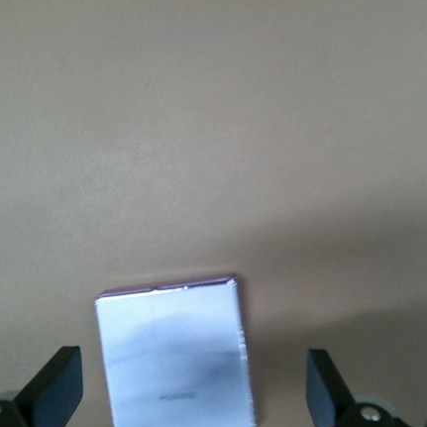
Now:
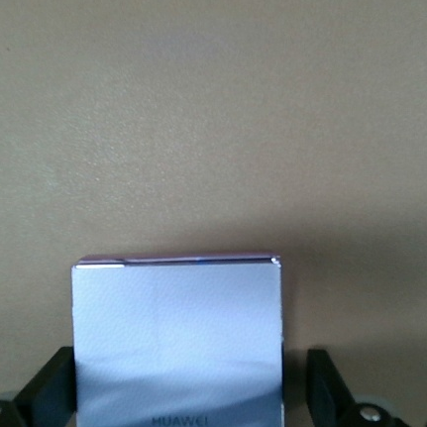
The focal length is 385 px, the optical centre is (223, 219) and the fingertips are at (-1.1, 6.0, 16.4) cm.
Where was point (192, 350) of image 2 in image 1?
[181, 348]
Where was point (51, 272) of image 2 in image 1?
[85, 299]
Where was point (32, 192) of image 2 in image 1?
[68, 243]
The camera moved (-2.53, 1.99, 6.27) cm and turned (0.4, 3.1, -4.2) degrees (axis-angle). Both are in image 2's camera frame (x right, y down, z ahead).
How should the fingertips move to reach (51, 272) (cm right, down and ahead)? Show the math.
In image 1: (85, 299)
Lens distortion: small
Without the rotation = (85, 299) rotated by (-0.4, -3.1, 4.2) degrees = (55, 292)
Disparity in y = 292 - 272 = 20 px
Pixels from centre = 292 - 219 = 73 px
Depth = (focal length * move down - pixels from centre * move ahead) / disparity = (385 * 1.99 - 73 * 6.27) / 20 = (766.15 - 457.71) / 20 = 308.44 / 20 = 15.4 cm
Right of the camera = (x - centre x) * depth / focal length = (51 - 223) * 15.4 / 385 = -6.9 cm
Down from the camera = (y - centre y) * depth / focal length = (272 - 219) * 15.4 / 385 = 2.1 cm
Offset = (right, down, depth) - fingertips = (-6.9, 2.1, 15.4) - (-1.1, 6.0, 16.4) = (-5.8, -3.9, -1.0) cm
Between the fingers? no
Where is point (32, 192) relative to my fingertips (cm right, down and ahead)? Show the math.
In image 1: (68, 243)
Lens distortion: small
Without the rotation = (68, 243) rotated by (-0.4, -3.1, 4.2) degrees = (42, 234)
Disparity in y = 234 - 192 = 42 px
Pixels from centre = 234 - 219 = 15 px
Depth = (focal length * move down - pixels from centre * move ahead) / disparity = (385 * 1.99 - 15 * 6.27) / 42 = (766.15 - 94.05) / 42 = 672.1 / 42 = 16.0 cm
Right of the camera = (x - centre x) * depth / focal length = (32 - 223) * 16.0 / 385 = -7.9 cm
Down from the camera = (y - centre y) * depth / focal length = (192 - 219) * 16.0 / 385 = -1.1 cm
Offset = (right, down, depth) - fingertips = (-7.9, -1.1, 16.0) - (-1.1, 6.0, 16.4) = (-6.8, -7.1, -0.4) cm
Between the fingers? no
